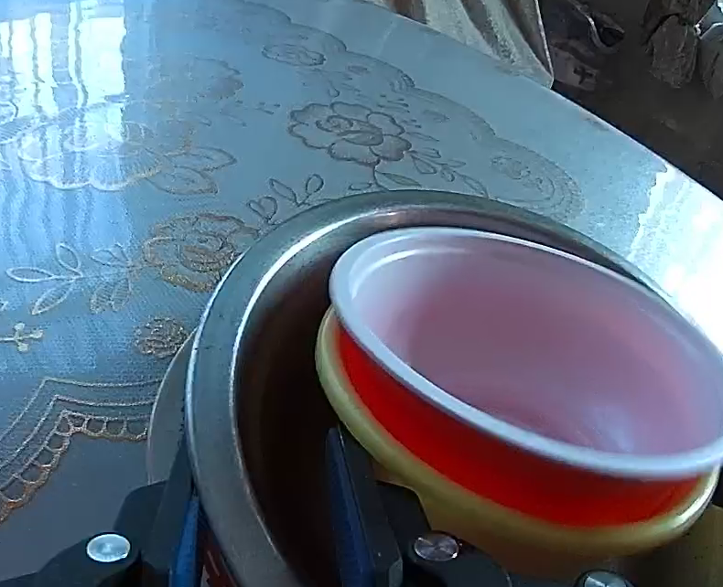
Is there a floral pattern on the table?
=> Yes, there is.
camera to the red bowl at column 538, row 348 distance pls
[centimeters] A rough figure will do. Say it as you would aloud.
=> seventeen centimetres
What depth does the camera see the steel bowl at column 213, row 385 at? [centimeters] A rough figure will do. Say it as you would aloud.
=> eleven centimetres
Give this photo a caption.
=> A robot gripper reaches over the rim of a metal bowl with colourful bowls stacked inside it.
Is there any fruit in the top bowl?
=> No, it's empty.
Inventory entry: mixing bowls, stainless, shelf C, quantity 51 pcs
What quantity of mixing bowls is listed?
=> 51 pcs
